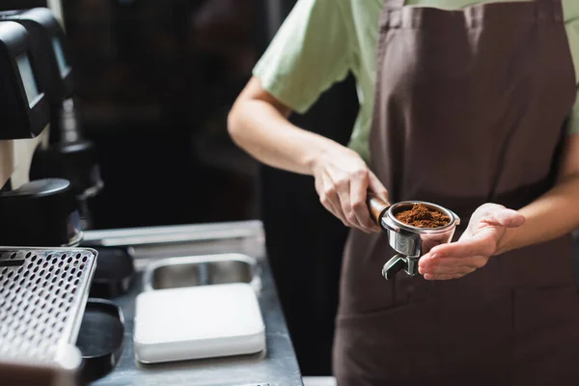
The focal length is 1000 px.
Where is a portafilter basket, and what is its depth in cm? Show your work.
Position in the image: (409, 234)
Endpoints: (372, 217), (450, 241)
Size in the image = √((450 - 372)² + (241 - 217)²) = 82 px
Real size ≈ 8.1 cm
Distance = focal length × real size / size in the image = 1000 × 8.1 / 82 = 98.8 cm
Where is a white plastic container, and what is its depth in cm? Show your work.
Position in the image: (198, 323)
Endpoints: (134, 328), (261, 317)
Size in the image = √((261 - 134)² + (328 - 317)²) = 127 px
Real size ≈ 14.5 cm
Distance = focal length × real size / size in the image = 1000 × 14.5 / 127 = 114.2 cm
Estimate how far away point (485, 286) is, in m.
1.22
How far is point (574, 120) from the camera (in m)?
1.19
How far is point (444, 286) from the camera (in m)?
1.23
